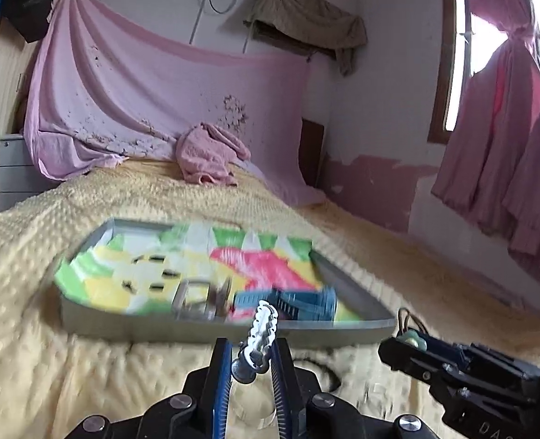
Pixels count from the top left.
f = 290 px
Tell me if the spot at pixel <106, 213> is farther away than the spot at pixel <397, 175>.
no

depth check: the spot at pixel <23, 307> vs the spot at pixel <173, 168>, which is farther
The spot at pixel <173, 168> is more distant.

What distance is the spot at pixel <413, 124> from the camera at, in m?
It's roughly 1.27 m from the lens.

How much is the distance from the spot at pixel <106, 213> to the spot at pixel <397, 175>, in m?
Roughly 1.32 m.

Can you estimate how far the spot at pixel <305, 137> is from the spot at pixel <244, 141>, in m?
About 0.43 m, straight-line.

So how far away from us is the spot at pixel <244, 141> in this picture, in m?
Its depth is about 1.69 m.

